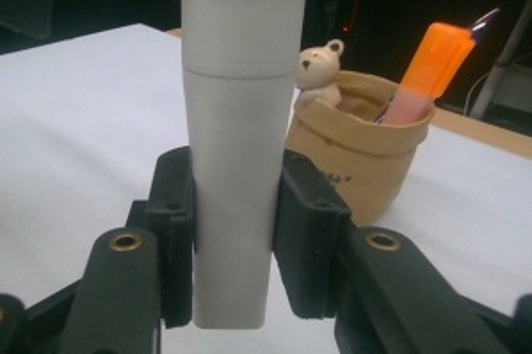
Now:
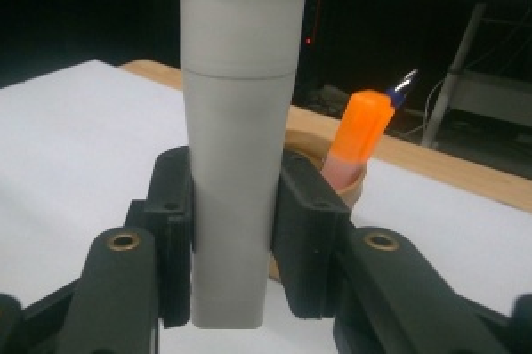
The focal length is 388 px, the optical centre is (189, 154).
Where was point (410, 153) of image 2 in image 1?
[462, 125]
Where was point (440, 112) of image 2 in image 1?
[481, 107]
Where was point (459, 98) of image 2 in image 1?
[504, 93]
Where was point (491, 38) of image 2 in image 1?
out of view
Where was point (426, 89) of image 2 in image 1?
[468, 82]
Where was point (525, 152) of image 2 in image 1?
out of view
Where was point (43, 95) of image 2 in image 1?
[92, 53]
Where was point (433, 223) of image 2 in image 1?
[491, 184]
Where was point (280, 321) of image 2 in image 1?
hidden
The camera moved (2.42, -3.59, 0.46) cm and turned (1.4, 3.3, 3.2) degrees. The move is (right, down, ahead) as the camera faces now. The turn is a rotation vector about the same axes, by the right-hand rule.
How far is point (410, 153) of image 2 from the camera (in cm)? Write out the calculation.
Match in image 1: (462, 125)
Lens distortion: small
With the camera's turn undone = (462, 125) rotated by (-1.4, -3.3, -3.2) degrees = (428, 121)
Shift in y = 121 - 153 = -32 px
Pixels from centre = 121 - 154 = -33 px
Depth = (focal length × move down - pixels from centre × move ahead) / shift = (388 × (-3.59) - (-33) × 0.46) / (-32) = (-1392.92 - (-15.18)) / (-32) = -1377.74 / (-32) = 43.1 cm
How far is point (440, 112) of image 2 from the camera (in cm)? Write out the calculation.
Match in image 1: (481, 107)
Lens distortion: small
With the camera's turn undone = (481, 107) rotated by (-1.4, -3.3, -3.2) degrees = (444, 103)
Shift in y = 103 - 112 = -9 px, too small to triangulate
Depth by eye ≈ 146.9 cm
